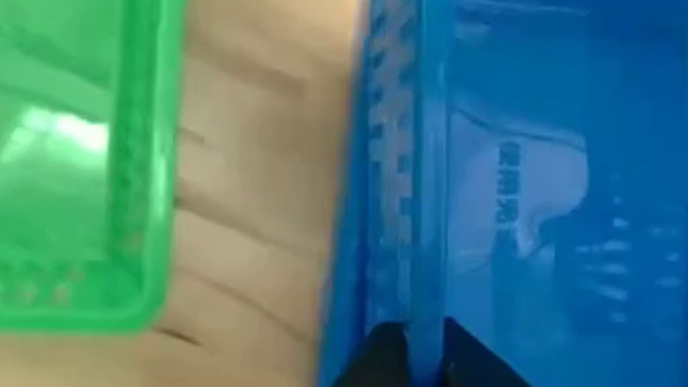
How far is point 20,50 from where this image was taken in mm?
179

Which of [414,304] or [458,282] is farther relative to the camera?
[458,282]

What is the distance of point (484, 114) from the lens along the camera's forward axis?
0.194m

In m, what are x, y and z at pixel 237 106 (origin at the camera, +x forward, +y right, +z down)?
(0.200, -0.033, -0.027)

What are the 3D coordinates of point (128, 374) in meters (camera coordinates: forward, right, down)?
(0.180, -0.062, 0.052)

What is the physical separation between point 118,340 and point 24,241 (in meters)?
0.037

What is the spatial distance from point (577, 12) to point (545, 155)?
1.81 inches

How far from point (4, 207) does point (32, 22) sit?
0.171ft

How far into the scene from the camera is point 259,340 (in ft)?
0.635

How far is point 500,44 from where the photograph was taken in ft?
0.646

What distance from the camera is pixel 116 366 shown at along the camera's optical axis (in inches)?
7.06

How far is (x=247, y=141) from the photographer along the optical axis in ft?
0.654

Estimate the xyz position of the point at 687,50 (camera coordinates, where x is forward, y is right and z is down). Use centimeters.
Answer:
(21.2, 11.1, -4.6)

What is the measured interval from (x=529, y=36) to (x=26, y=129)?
149 millimetres

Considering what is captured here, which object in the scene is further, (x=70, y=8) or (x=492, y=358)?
(x=70, y=8)

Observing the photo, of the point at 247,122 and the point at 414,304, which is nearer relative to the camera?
the point at 414,304

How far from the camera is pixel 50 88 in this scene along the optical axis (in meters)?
0.180

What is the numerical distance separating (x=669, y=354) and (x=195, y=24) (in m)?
0.182

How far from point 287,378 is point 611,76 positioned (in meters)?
0.139

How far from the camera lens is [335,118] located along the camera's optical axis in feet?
0.689

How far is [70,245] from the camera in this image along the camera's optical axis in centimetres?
17.7
